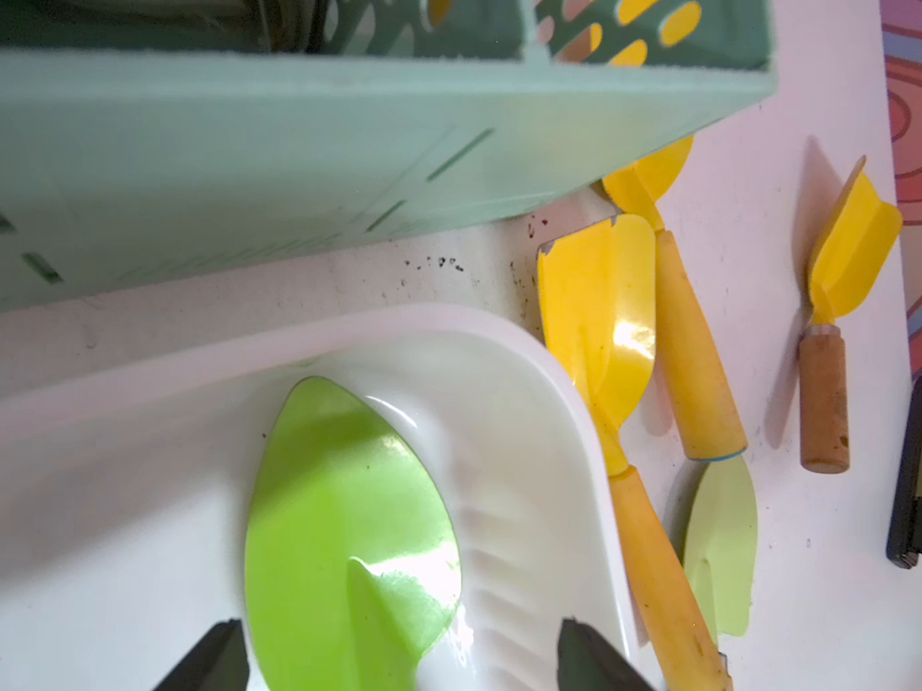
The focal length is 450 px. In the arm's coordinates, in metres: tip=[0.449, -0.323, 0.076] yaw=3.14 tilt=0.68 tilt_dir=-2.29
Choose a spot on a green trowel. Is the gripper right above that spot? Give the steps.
Green trowel: pixel (353, 582)
Spot straight below the gripper: (320, 571)
Gap right in the image ≈ 0.011 m
Gap up in the image ≈ -0.005 m
Image right, in the arm's axes = (cos(yaw), sin(yaw)) = (cos(3.14), sin(3.14)) = (-1.000, 0.002)
Image up, in the arm's axes = (-sin(yaw), cos(yaw)) = (-0.002, -1.000)
Move = gap right · image right + gap up · image up = 0.011 · (-1.000, 0.002) + (-0.005) · (-0.002, -1.000) = (-0.011, 0.005) m
Goal = tip + move = (0.449, -0.323) + (-0.011, 0.005) = (0.438, -0.318) m
Distance to move = √((-0.011)² + 0.005²) = 0.012 m
Lined up (within 0.02 m)? 0.012 < 0.02, so yes
